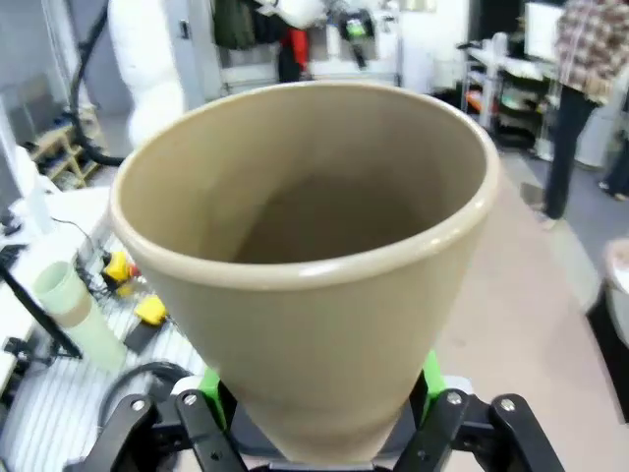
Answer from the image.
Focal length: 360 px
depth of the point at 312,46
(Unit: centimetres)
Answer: 353.3 cm
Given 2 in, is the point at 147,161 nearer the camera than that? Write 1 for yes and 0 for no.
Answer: 0
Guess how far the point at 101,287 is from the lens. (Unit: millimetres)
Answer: 747 mm
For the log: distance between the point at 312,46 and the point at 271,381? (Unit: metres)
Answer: 4.119 m
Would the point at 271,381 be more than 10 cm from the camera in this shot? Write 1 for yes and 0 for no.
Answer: 0
